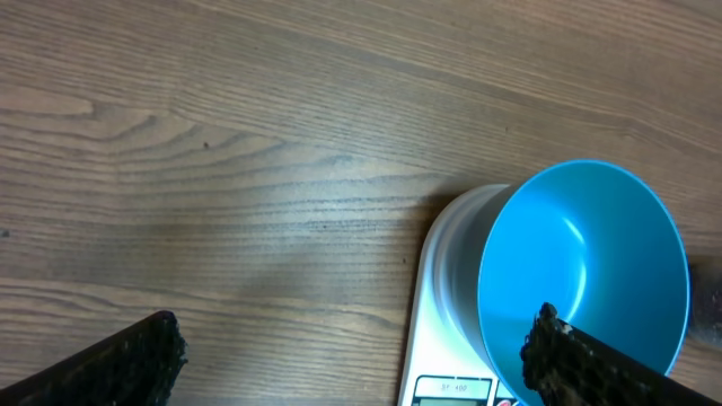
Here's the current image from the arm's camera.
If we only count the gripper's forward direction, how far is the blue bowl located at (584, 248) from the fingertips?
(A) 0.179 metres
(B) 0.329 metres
(A) 0.179 metres
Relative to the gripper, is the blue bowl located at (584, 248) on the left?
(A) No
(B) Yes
(A) No
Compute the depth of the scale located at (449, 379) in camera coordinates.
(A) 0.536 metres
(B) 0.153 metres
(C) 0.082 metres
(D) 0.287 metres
(D) 0.287 metres
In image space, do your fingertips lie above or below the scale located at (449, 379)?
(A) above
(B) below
(A) above
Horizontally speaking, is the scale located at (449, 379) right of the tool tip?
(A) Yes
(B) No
(A) Yes
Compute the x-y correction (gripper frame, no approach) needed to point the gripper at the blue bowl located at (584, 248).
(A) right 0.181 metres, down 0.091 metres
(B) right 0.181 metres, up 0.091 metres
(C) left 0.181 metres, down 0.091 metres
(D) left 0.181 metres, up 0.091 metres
(A) right 0.181 metres, down 0.091 metres
